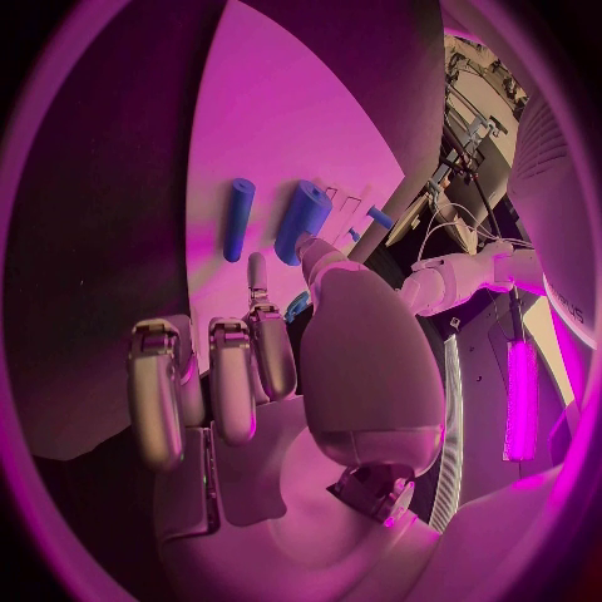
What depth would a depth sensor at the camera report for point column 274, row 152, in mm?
93 millimetres.

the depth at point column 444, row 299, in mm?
305 millimetres.

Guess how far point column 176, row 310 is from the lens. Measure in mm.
135 millimetres.

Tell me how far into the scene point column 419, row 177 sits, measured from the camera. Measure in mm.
370 millimetres.

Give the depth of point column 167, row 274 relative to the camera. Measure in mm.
104 millimetres.

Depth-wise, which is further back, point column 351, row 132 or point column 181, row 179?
Point column 351, row 132.

